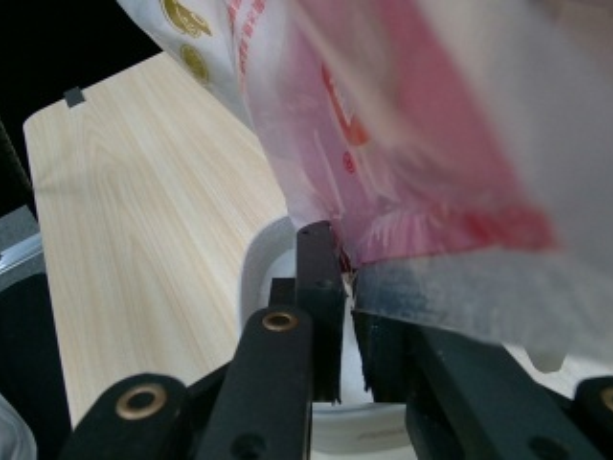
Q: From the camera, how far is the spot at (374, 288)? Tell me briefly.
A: I'd say 8.8 centimetres.
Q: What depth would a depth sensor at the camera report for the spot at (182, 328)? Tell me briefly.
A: That's 25.4 centimetres.
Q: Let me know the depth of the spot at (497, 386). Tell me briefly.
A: 5.9 centimetres or so.
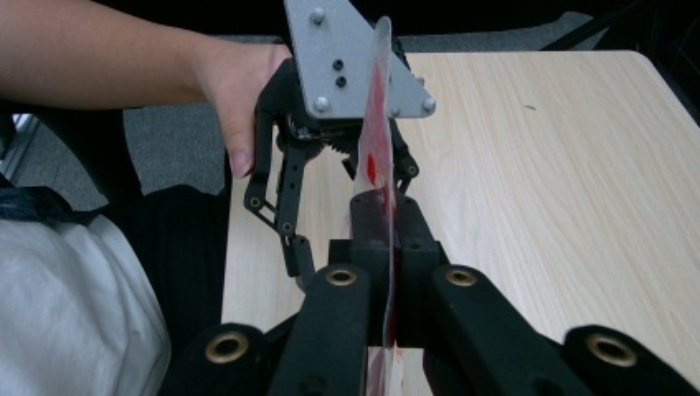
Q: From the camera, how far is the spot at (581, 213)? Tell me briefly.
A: I'd say 39.4 centimetres.
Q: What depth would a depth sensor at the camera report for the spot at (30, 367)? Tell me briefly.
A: That's 24.4 centimetres.
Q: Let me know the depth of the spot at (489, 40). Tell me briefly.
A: 131.9 centimetres or so.
